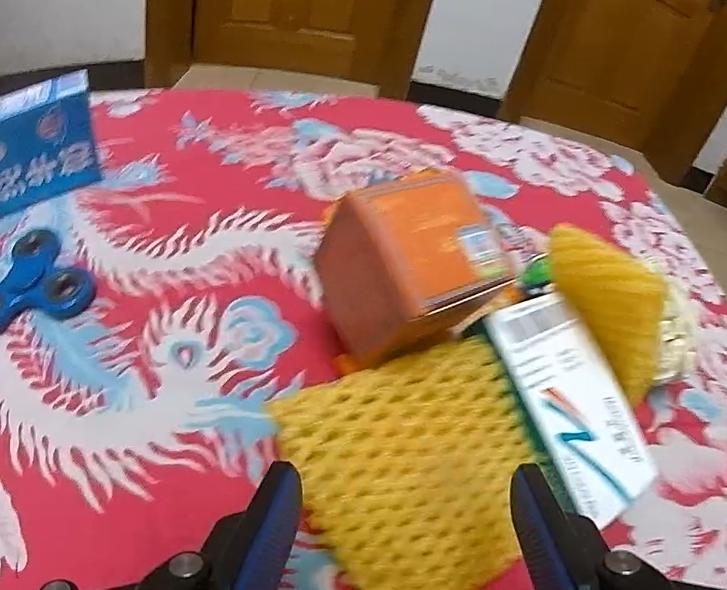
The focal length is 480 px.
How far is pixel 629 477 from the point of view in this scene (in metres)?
0.149

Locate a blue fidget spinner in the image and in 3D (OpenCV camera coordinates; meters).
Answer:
(28, 293), at (-0.159, -0.006, 0.184)

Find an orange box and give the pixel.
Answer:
[410,258]

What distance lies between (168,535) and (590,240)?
186 millimetres

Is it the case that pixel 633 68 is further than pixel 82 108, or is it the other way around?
pixel 633 68

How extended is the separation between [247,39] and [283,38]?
0.151 meters

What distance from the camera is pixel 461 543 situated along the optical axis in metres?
0.128

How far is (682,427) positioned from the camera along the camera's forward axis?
0.638 ft

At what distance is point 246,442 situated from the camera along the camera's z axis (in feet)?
0.538

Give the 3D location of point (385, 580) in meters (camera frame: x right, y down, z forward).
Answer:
(0.005, 0.082, 0.119)

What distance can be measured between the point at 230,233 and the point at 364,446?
5.70 inches

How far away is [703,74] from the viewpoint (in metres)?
1.544

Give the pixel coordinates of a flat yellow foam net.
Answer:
[410,497]

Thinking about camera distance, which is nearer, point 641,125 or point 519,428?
point 519,428

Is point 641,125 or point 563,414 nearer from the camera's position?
point 563,414

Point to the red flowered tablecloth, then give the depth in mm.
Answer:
[32,458], 142 mm

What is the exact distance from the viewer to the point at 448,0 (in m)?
1.371

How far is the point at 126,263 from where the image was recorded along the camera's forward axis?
0.708 feet

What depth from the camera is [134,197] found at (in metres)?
0.252

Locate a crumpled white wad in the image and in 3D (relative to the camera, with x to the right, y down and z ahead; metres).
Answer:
(676, 335), at (0.147, 0.016, 0.189)

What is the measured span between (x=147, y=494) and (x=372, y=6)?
6.023ft

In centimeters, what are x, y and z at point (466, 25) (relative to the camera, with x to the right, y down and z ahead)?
(33.0, -95.2, 143.7)
